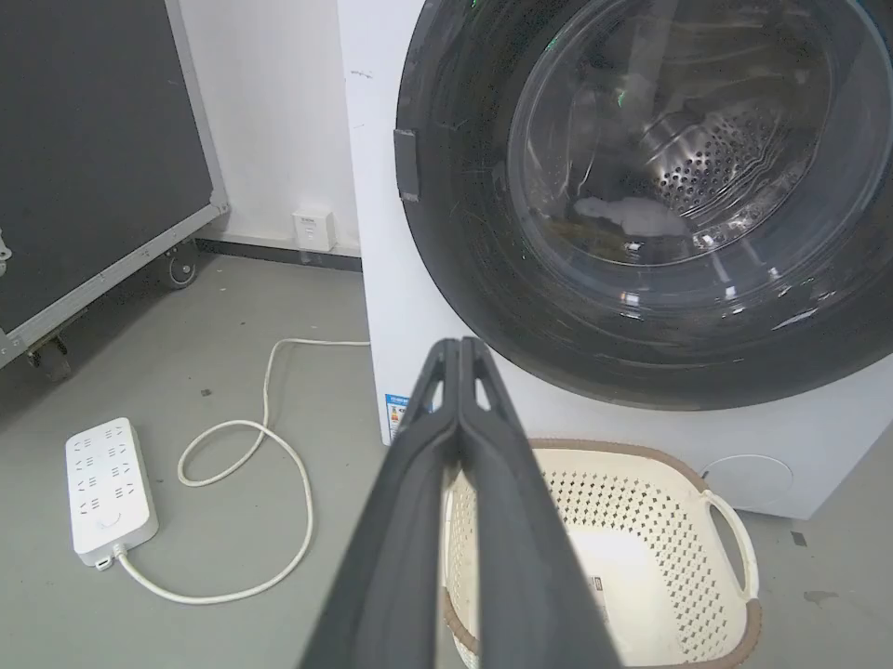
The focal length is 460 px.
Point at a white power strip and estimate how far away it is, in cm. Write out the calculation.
Position in the image: (115, 521)
Edges: (70, 503), (147, 485)
Apparent span = √((147 - 70)² + (503 - 485)²) = 79 px
Actual span ≈ 10.2 cm
Distance = focal length × actual span / apparent span = 460 × 10.2 / 79 = 59.4 cm
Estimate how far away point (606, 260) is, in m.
0.475
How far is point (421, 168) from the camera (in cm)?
40.5
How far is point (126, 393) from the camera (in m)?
0.838
